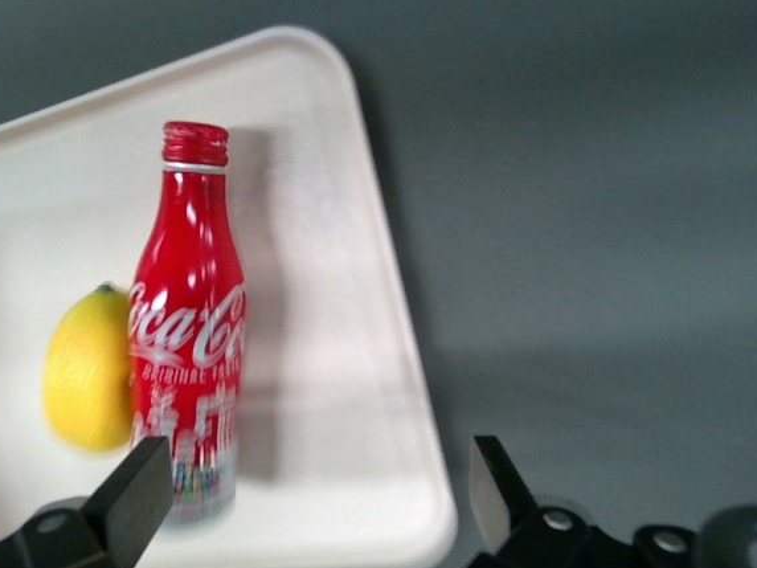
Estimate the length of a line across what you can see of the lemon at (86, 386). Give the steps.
True span ≈ 7.4 cm
Edge pixels: (84, 299), (88, 451)
Apparent span = √((88 - 84)² + (451 - 299)²) = 152 px
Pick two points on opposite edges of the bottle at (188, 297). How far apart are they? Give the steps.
True span ≈ 18.2 cm
Edge pixels: (178, 522), (196, 124)
Apparent span = √((196 - 178)² + (522 - 124)²) = 398 px
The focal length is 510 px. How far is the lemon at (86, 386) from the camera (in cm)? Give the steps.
Depth = focal length · true span / apparent span = 510 · 7.4 / 152 = 24.8 cm
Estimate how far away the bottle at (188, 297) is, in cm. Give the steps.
Depth = focal length · true span / apparent span = 510 · 18.2 / 398 = 23.3 cm
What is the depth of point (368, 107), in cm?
24.5
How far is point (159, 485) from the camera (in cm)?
13.2
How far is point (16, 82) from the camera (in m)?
0.279
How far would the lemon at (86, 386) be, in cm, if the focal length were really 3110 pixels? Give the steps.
Depth = focal length · true span / apparent span = 3110 · 7.4 / 152 = 151.4 cm
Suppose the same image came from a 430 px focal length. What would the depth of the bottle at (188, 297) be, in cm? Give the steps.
Depth = focal length · true span / apparent span = 430 · 18.2 / 398 = 19.7 cm
